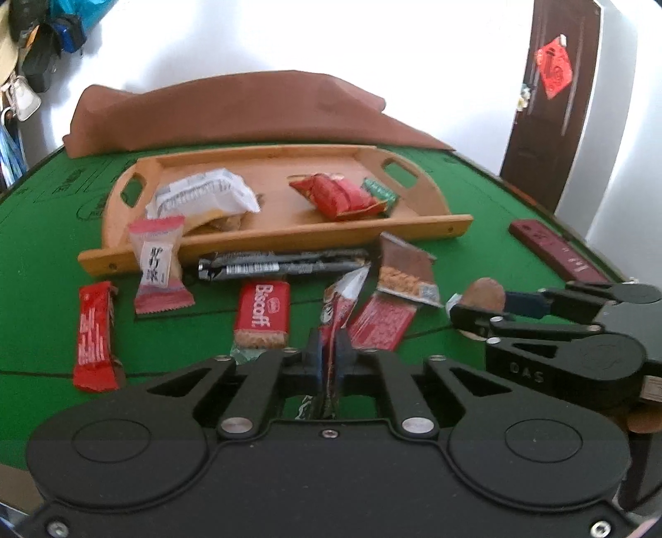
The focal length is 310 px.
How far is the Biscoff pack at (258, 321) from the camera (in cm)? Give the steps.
True span ≈ 3.5 cm
Opposite edges: (235, 320), (288, 323)
Span in the image = √((288 - 235)² + (323 - 320)²) = 53 px
Distance from the camera = focal length · true span / span in the image = 310 · 3.5 / 53 = 20.5 cm
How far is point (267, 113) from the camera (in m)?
0.565
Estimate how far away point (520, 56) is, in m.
1.014
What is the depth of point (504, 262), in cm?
29.6
